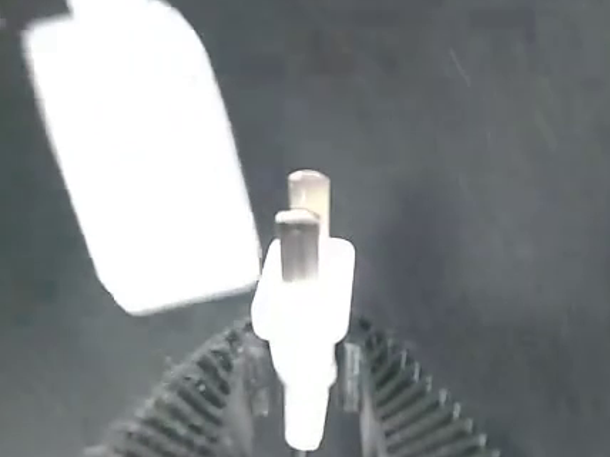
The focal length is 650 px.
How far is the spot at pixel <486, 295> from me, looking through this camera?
149mm.
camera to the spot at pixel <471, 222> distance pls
145mm.
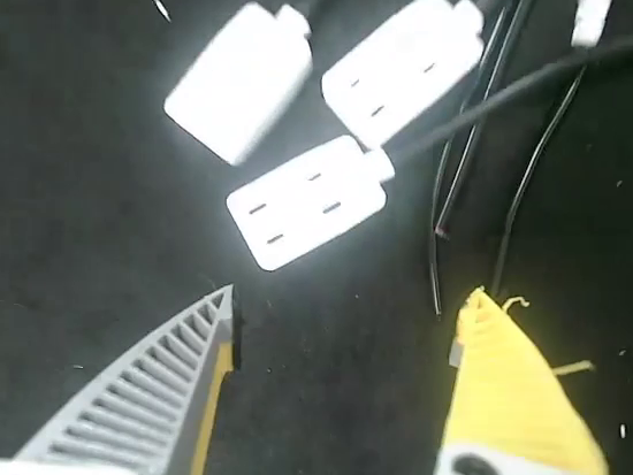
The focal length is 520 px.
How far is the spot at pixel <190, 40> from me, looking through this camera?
193mm.
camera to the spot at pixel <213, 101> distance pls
171mm.
